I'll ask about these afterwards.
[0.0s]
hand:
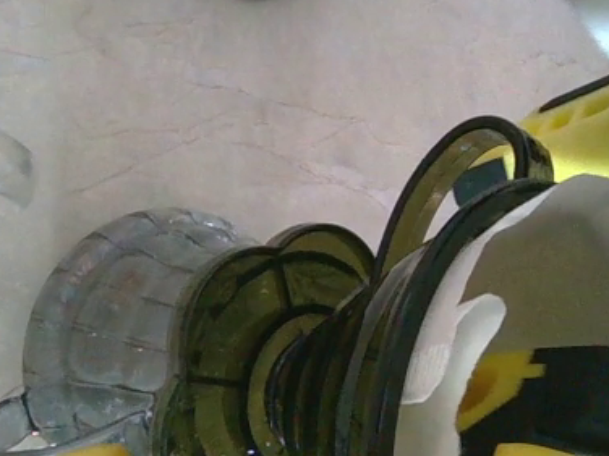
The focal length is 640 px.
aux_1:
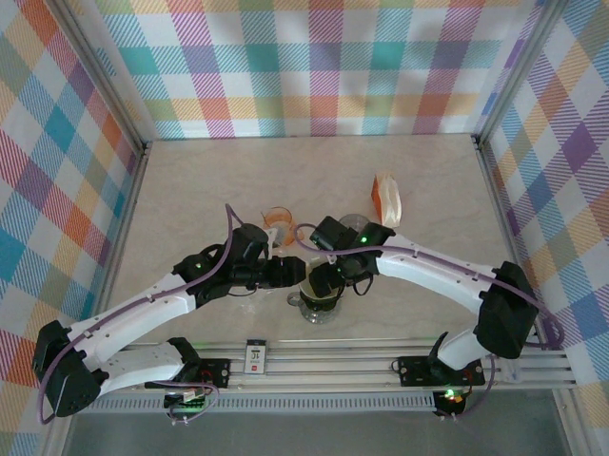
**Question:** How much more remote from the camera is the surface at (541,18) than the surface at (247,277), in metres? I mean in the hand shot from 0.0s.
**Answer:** 0.287 m.

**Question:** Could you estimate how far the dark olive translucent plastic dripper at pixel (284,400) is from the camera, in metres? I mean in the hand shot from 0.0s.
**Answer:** 0.152 m.

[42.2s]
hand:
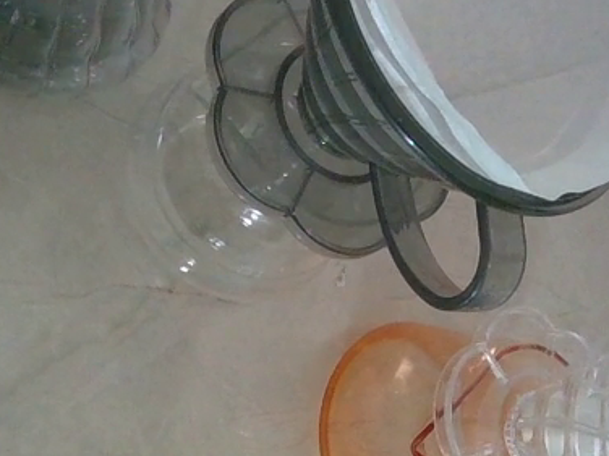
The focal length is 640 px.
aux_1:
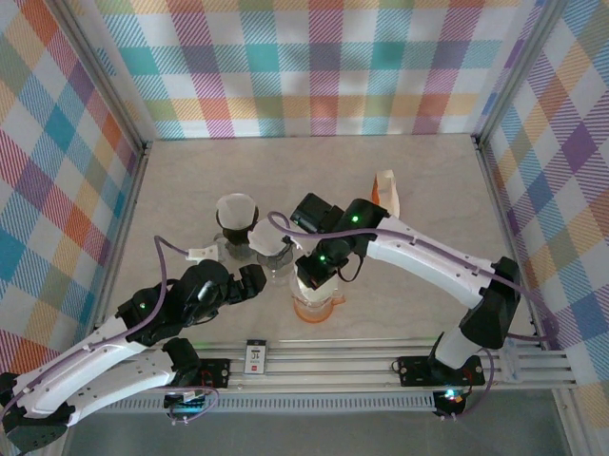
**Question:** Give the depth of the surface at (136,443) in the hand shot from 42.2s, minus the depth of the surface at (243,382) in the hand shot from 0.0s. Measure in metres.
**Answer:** 0.086 m.

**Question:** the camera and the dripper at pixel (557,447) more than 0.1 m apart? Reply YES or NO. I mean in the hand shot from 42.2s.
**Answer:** YES.

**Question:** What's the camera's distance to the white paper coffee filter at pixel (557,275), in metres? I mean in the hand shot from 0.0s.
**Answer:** 0.131 m.

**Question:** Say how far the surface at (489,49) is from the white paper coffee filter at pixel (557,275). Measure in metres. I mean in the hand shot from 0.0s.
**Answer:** 0.316 m.

